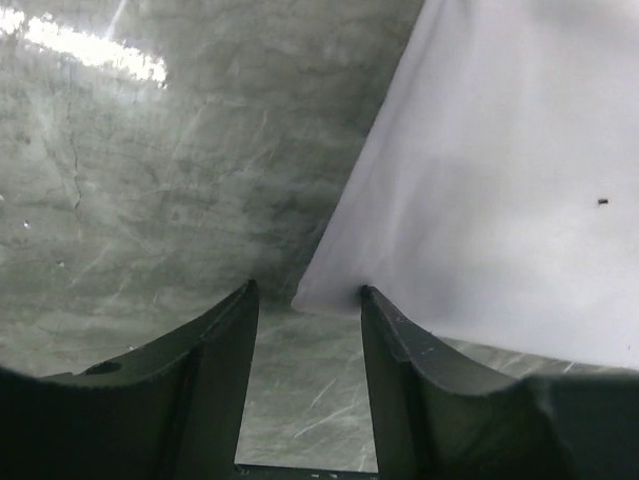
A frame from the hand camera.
Q1. Measure how far point (141, 115) and point (396, 152) are from each other. [cm] A rough figure will do. Number only.
A1. 7

Q2. Need depth of point (187, 370) from the camera. [cm] A rough figure will do. Number only.
A2. 8

Q3. What is the range offset of point (336, 319) behind point (414, 325) in cm? A rough figure will do. Number only.
A3. 6

